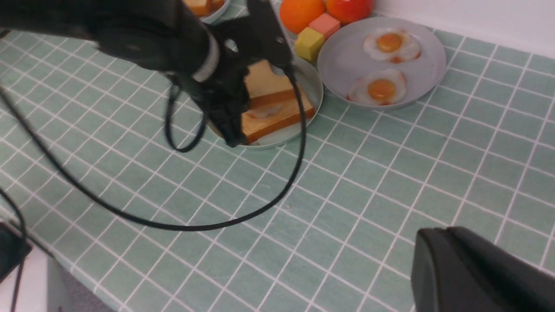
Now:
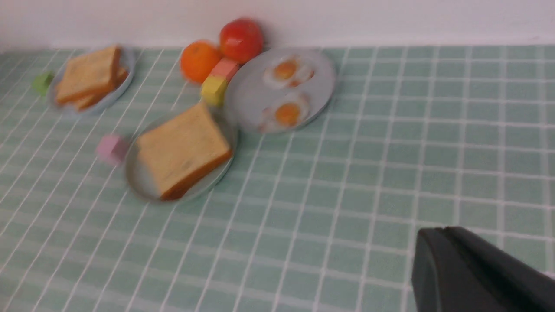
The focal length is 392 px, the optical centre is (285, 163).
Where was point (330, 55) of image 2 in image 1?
[442, 40]
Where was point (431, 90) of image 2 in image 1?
[549, 111]
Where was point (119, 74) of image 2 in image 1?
[214, 1]
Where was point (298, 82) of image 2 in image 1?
[401, 59]
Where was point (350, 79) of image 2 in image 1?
[459, 73]
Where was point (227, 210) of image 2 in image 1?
[294, 171]
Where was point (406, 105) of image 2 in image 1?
[516, 119]
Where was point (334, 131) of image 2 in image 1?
[428, 123]
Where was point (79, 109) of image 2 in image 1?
hidden
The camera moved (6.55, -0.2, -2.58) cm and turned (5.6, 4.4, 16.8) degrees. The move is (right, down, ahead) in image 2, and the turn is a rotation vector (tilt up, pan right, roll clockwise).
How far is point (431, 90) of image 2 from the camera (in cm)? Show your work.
Match in image 1: (549, 111)
Lens distortion: small
Corrected for the turn = (549, 111) rotated by (-5.6, -4.4, -16.8) degrees = (485, 85)
Shift in x = 485 - 431 = 54 px
Pixels from centre = 485 - 285 = 200 px
Depth = (focal length * move right - pixels from centre * move ahead) / shift = (392 * 6.55 - 200 * (-2.58)) / 54 = (2567.6 - (-516)) / 54 = 3083.6 / 54 = 57.1 cm
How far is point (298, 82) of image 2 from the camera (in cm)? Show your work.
Match in image 1: (401, 59)
Lens distortion: small
Corrected for the turn = (401, 59) rotated by (-5.6, -4.4, -16.8) degrees = (339, 77)
Shift in x = 339 - 298 = 41 px
Pixels from centre = 339 - 285 = 54 px
Depth = (focal length * move right - pixels from centre * move ahead) / shift = (392 * 6.55 - 54 * (-2.58)) / 41 = (2567.6 - (-139.32)) / 41 = 2706.92 / 41 = 66.0 cm
